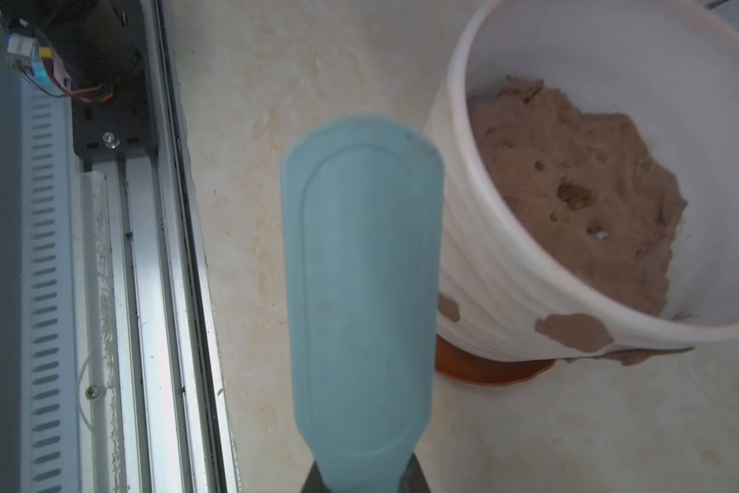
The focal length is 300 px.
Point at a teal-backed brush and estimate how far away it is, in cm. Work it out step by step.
Location: (361, 280)
Edge pixels: (288, 328), (435, 328)
Span in pixels = 435 - 288 = 147 px
Actual span ≈ 3.3 cm
Distance = focal length * actual span / span in pixels = 300 * 3.3 / 147 = 6.7 cm
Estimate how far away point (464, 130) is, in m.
0.130
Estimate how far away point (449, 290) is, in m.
0.178
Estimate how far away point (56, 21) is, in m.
0.243
